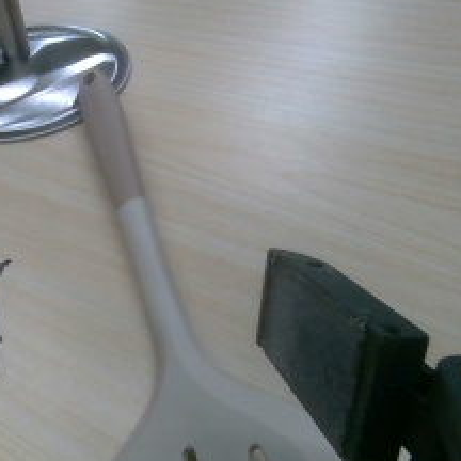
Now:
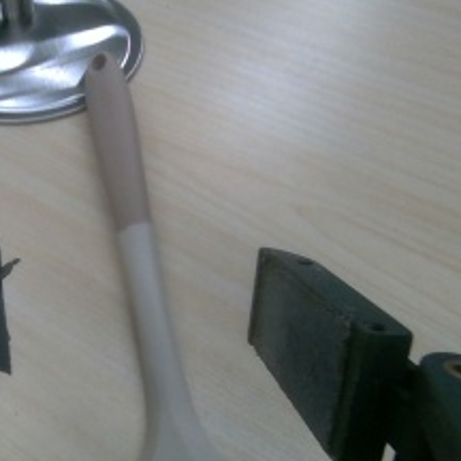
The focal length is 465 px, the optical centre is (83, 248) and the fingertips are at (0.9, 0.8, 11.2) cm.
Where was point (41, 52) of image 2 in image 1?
[42, 82]
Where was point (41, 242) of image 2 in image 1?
[51, 230]
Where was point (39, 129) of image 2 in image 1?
[43, 141]
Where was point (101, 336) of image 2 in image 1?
[109, 299]
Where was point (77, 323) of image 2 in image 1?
[87, 291]
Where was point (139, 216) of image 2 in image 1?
[133, 194]
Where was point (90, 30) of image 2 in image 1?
[84, 60]
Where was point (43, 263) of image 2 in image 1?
[53, 247]
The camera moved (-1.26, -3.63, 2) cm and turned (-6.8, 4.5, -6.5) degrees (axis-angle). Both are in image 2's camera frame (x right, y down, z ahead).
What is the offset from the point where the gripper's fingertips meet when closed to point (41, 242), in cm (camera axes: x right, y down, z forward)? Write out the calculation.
Match in image 1: (51, 230)
Lens distortion: small
With the camera's turn undone = (51, 230) rotated by (6.8, -4.5, 6.5) degrees = (19, 168)
Shift in y = 168 - 242 = -74 px
Pixels from centre = 168 - 248 = -80 px
Depth = (focal length * move down - pixels from centre * move ahead) / shift = (465 * (-3.63) - (-80) * 2) / (-74) = (-1687.95 - (-160)) / (-74) = -1527.95 / (-74) = 20.6 cm
Right of the camera = (x - centre x) * depth / focal length = (41 - 83) * 20.6 / 465 = -1.9 cm
Down from the camera = (y - centre y) * depth / focal length = (242 - 248) * 20.6 / 465 = -0.3 cm
From the fingertips = (right, down, depth) - fingertips = (-1.9, -0.3, 20.6) - (0.9, 0.8, 11.2) = (-2.8, -1.1, 9.4) cm
If I closed now, would that point be between the fingertips? no
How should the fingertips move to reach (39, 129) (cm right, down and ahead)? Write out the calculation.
Match in image 1: (43, 141)
Lens distortion: small
With the camera's turn undone = (43, 141) rotated by (6.8, -4.5, 6.5) degrees = (20, 74)
Shift in y = 74 - 129 = -55 px
Pixels from centre = 74 - 248 = -174 px
Depth = (focal length * move down - pixels from centre * move ahead) / shift = (465 * (-3.63) - (-174) * 2) / (-55) = (-1687.95 - (-348)) / (-55) = -1339.95 / (-55) = 24.4 cm
Right of the camera = (x - centre x) * depth / focal length = (39 - 83) * 24.4 / 465 = -2.3 cm
Down from the camera = (y - centre y) * depth / focal length = (129 - 248) * 24.4 / 465 = -6.2 cm
From the fingertips = (right, down, depth) - fingertips = (-2.3, -6.2, 24.4) - (0.9, 0.8, 11.2) = (-3.2, -7.0, 13.2) cm
If I closed now, would that point be between the fingertips? no
